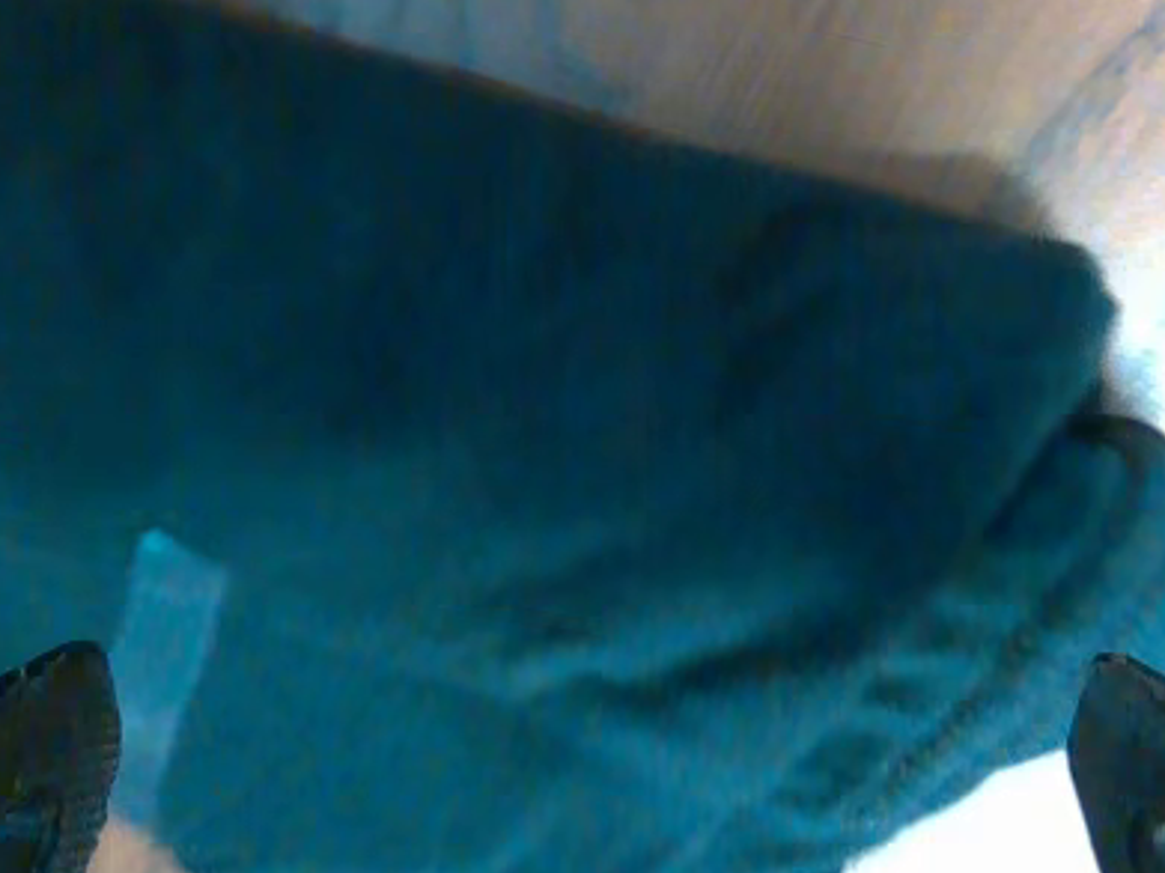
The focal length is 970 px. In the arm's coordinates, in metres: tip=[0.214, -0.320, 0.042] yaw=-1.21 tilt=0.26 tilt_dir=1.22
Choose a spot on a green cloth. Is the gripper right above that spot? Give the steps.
Green cloth: pixel (618, 439)
Spot straight below the gripper: (629, 617)
Error right in the picture: about -0.003 m
Error up in the picture: about 0.021 m
Picture right, in the arm's axes = (cos(yaw), sin(yaw)) = (cos(-1.21), sin(-1.21)) = (0.353, -0.936)
Picture up, in the arm's axes = (-sin(yaw), cos(yaw)) = (0.936, 0.353)
Move = error right * picture right + error up * picture up = -0.003 * (0.353, -0.936) + 0.021 * (0.936, 0.353) = (0.019, 0.010) m
Target = tip + move = (0.214, -0.320) + (0.019, 0.010) = (0.233, -0.310) m
Length of the move = sqrt(0.019^2 + 0.010^2) = 0.021 m
Lined up (within 0.02 m)? 0.021 >= 0.02, so no
